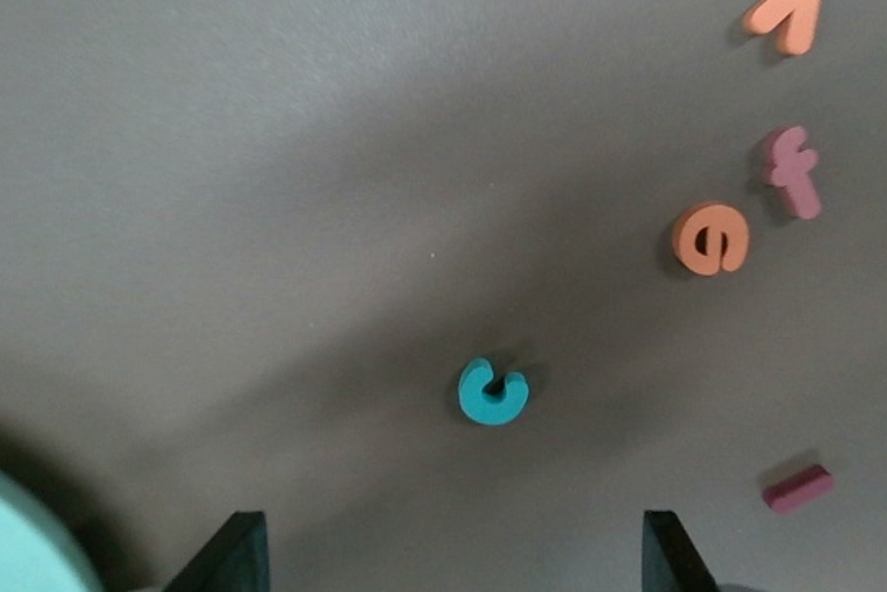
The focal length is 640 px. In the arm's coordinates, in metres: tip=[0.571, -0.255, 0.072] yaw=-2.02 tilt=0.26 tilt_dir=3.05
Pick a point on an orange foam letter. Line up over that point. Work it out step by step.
Orange foam letter: at (715, 223)
Where the gripper would land: (449, 386)
Gap right in the image ~ 0.095 m
Gap up in the image ~ 0.058 m
Image right, in the arm's axes = (cos(yaw), sin(yaw)) = (cos(-2.02), sin(-2.02)) = (-0.434, -0.901)
Image up, in the arm's axes = (-sin(yaw), cos(yaw)) = (0.901, -0.434)
Move = gap right * image right + gap up * image up = 0.095 * (-0.434, -0.901) + 0.058 * (0.901, -0.434) = (0.011, -0.111) m
New position = tip + move = (0.571, -0.255) + (0.011, -0.111) = (0.582, -0.366) m
Length of the move = sqrt(0.011**2 + (-0.111)**2) = 0.112 m
Already lined up (within 0.02 m)? 0.112 >= 0.02, so no
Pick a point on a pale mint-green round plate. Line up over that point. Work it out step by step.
Pale mint-green round plate: at (35, 584)
Where the gripper would land: (449, 386)
Gap right in the image ~ -0.153 m
Gap up in the image ~ -0.061 m
Image right, in the arm's axes = (cos(yaw), sin(yaw)) = (cos(-2.02), sin(-2.02)) = (-0.434, -0.901)
Image up, in the arm's axes = (-sin(yaw), cos(yaw)) = (0.901, -0.434)
Move = gap right * image right + gap up * image up = -0.153 * (-0.434, -0.901) + (-0.061) * (0.901, -0.434) = (0.011, 0.164) m
New position = tip + move = (0.571, -0.255) + (0.011, 0.164) = (0.582, -0.091) m
Length of the move = sqrt(0.011**2 + 0.164**2) = 0.164 m
Already lined up (within 0.02 m)? 0.164 >= 0.02, so no
